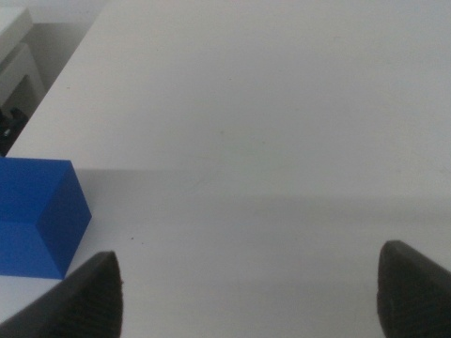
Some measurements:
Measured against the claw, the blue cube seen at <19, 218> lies left.
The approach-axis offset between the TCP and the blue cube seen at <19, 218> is 3.5 inches.
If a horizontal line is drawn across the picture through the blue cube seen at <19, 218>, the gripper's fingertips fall below it.
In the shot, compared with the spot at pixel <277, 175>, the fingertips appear lower.
